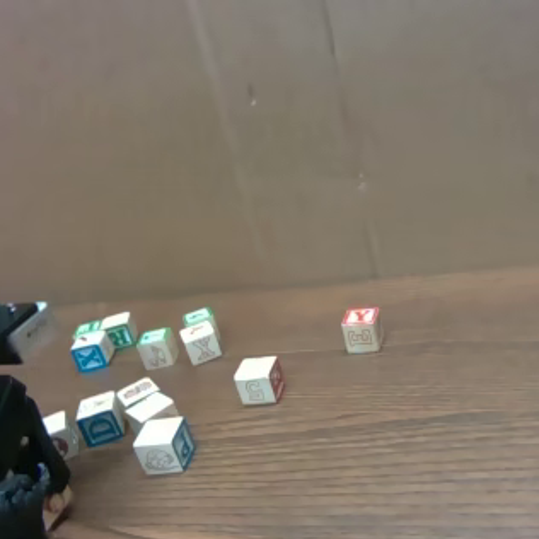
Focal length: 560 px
Q1. Which way would a fan aimed from the small pale cube seen at column 164, row 446 at the hammer-print cube seen at column 362, row 326 push the air, left or right as seen by the camera?
A1. right

Q2. If the camera pans steadily, which direction, left or right, keeps the small pale cube seen at column 164, row 446 in view the longest?
A2. left

Q3. If the arm must approach the hammer-print cube seen at column 362, row 326 from the side without crossing over the green-faced cube seen at column 120, row 324 in the image, should it come from the left or right?
A3. right

Q4. Would a depth camera at this viewpoint give the green-faced cube seen at column 120, row 324 a greater depth reading than the small pale cube seen at column 164, row 446?
A4. yes

